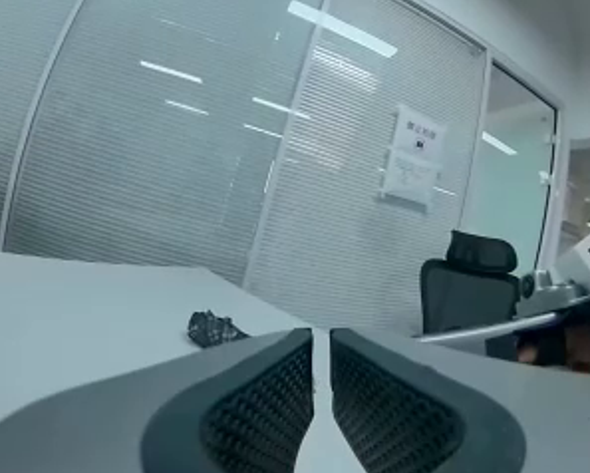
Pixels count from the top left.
depth of point (54, 106): 97.4 cm
sensor-to-point (336, 120) distance: 127.7 cm
depth at point (521, 148): 166.7 cm
